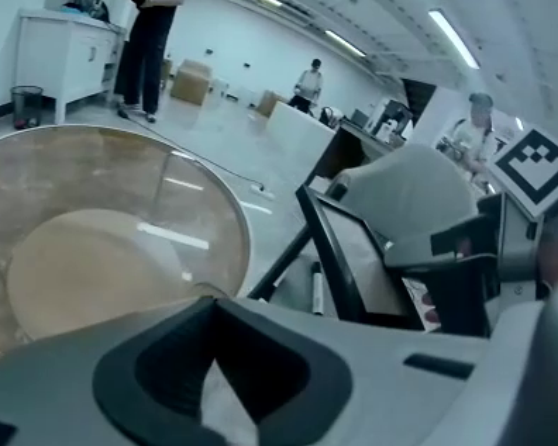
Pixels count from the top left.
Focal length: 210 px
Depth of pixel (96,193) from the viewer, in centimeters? It's 47.3 cm away.
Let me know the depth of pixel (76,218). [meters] 0.441 m or so.
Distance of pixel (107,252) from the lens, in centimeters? It's 44.9 cm away.
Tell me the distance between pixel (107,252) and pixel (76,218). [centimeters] roughly 15.8 cm
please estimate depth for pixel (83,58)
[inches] Roughly 33.4 in from the viewpoint.
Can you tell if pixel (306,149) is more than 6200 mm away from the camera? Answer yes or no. no
